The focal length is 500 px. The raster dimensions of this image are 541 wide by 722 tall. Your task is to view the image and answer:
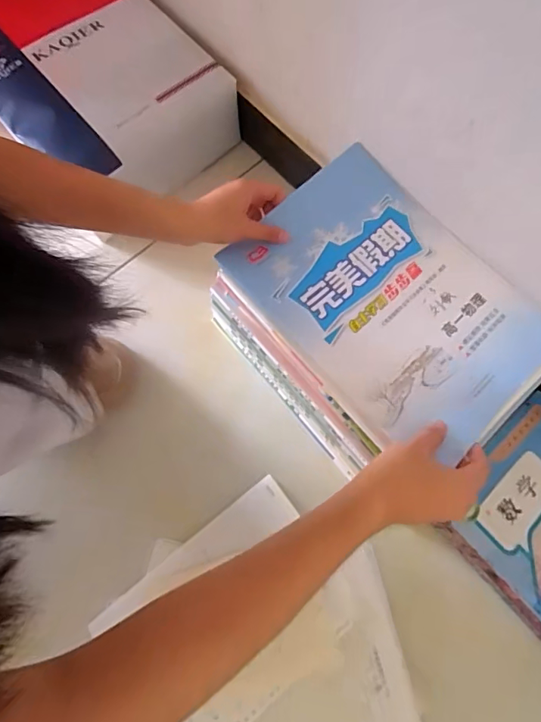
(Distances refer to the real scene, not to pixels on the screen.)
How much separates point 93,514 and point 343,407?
0.35 metres

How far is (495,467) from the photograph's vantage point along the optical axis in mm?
560

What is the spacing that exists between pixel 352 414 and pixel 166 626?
0.24 meters

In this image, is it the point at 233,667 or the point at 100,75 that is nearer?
the point at 233,667

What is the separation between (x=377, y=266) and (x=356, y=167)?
0.12 m

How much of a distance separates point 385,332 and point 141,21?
0.51 meters

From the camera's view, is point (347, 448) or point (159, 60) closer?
point (347, 448)

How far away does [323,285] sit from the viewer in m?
0.49

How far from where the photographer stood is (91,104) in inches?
22.13

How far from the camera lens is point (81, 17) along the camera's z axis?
0.59 metres

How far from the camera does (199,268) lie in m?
0.66

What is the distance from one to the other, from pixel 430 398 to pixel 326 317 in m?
0.12

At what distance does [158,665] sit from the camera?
270 mm

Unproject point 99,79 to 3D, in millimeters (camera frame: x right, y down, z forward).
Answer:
(-211, -348, 572)

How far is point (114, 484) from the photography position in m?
0.65

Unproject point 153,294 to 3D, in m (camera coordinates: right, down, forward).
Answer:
(-0.160, -0.095, 0.674)

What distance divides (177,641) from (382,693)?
364mm

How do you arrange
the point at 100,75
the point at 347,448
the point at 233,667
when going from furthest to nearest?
the point at 100,75, the point at 347,448, the point at 233,667

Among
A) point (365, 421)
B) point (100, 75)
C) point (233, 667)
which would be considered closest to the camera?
point (233, 667)

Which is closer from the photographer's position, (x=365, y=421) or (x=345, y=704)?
(x=365, y=421)

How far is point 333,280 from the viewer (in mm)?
495

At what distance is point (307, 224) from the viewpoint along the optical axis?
1.662 feet

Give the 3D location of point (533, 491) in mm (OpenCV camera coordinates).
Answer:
(283, 134, 556)
